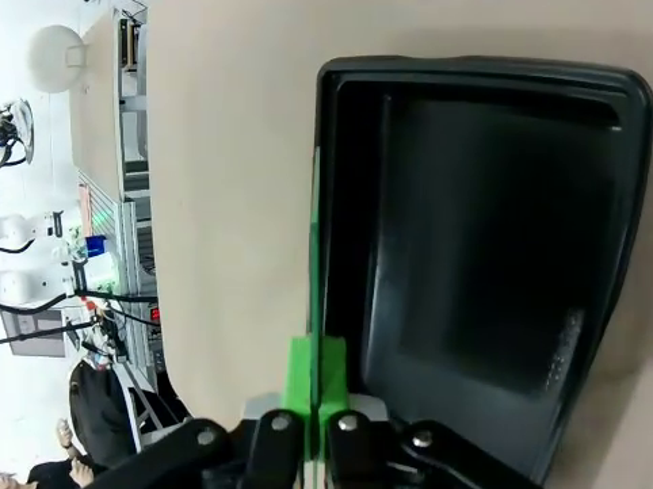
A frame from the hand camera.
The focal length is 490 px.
camera-to-surface at [68, 141] distance (m): 2.59
distance camera to the surface at [184, 317] (m): 0.51
closest between the surface at [96, 30] and the surface at [592, 351]: surface at [592, 351]
